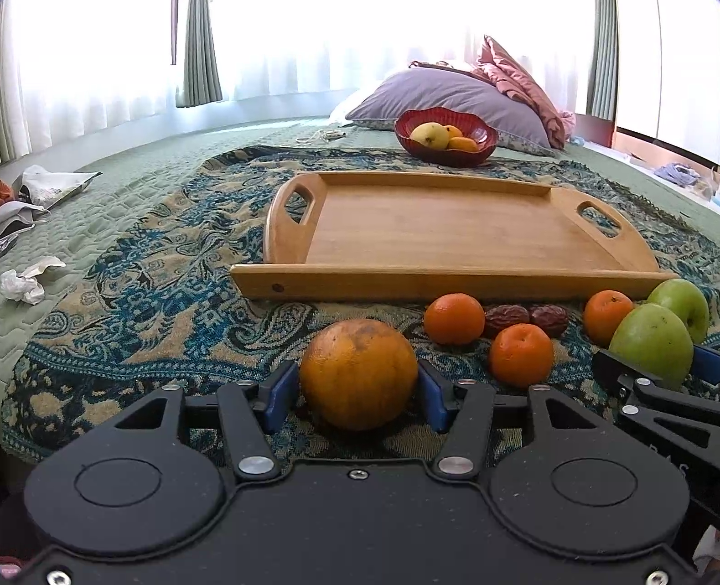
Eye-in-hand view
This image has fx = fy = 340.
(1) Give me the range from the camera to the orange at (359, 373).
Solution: 0.121 m from the camera.
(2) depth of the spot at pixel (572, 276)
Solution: It's about 0.204 m away.
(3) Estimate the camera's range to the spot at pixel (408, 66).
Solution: Somewhere near 1.061 m.
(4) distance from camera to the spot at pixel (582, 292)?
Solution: 0.212 m or so.
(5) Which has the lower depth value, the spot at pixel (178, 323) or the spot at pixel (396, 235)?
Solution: Pretty sure it's the spot at pixel (178, 323).
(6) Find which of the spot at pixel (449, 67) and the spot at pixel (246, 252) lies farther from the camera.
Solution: The spot at pixel (449, 67) is farther.
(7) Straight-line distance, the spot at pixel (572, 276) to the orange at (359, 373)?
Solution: ~0.175 m
